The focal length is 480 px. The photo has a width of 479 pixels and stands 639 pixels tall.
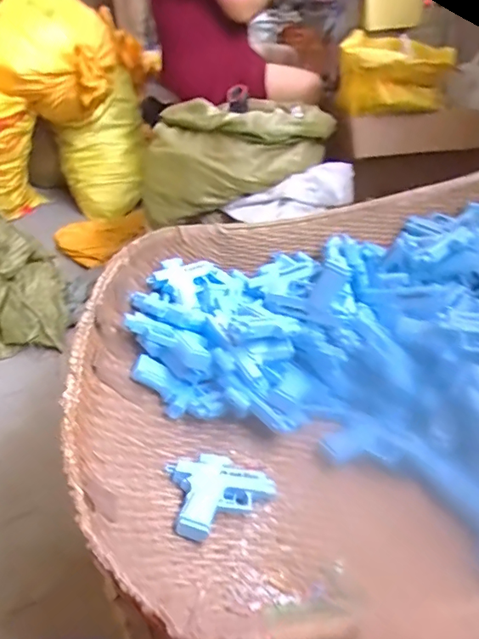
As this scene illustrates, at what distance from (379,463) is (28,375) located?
3.532 ft

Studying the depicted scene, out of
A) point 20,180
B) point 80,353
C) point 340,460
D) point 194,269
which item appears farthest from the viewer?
point 20,180

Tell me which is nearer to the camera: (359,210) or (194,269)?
(194,269)

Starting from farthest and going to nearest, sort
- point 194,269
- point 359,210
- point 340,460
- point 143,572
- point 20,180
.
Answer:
point 20,180 > point 359,210 > point 194,269 > point 340,460 > point 143,572

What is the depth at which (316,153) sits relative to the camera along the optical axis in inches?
58.73

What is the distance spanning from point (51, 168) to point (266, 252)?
5.614 ft

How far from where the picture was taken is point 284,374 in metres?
0.799

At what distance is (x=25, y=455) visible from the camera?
1244 mm

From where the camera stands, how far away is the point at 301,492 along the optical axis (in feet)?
2.355

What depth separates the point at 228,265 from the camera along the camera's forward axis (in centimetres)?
104.4

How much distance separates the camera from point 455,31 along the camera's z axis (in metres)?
1.811

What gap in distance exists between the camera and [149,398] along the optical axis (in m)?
0.803

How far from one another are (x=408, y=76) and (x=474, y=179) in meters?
0.582

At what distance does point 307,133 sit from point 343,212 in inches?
18.40

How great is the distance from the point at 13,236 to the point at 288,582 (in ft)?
4.571

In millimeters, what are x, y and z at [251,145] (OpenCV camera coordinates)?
(35, -499, 1391)

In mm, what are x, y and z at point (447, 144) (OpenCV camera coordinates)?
(687, -580, 1600)

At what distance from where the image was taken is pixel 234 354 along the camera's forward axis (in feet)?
2.601

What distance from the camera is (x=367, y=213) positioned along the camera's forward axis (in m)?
1.054

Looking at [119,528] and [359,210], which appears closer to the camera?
[119,528]

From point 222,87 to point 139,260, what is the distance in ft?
3.762

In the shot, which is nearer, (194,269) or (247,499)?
(247,499)

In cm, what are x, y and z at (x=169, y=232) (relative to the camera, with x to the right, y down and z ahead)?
(-13.9, -17.2, 95.7)
